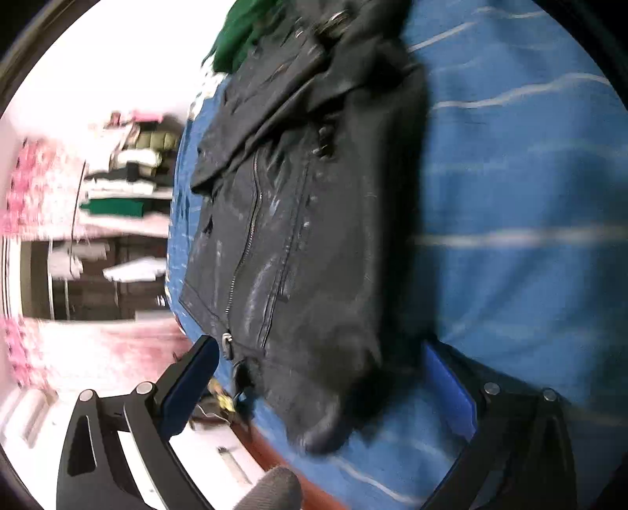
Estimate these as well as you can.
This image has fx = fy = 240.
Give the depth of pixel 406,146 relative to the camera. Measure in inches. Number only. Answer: 4.7
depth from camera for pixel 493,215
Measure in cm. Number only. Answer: 8.6
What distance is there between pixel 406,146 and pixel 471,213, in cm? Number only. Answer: 5.4
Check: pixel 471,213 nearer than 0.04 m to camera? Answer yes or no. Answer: No.
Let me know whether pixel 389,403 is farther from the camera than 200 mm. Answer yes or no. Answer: No.
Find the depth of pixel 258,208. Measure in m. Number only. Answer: 0.233
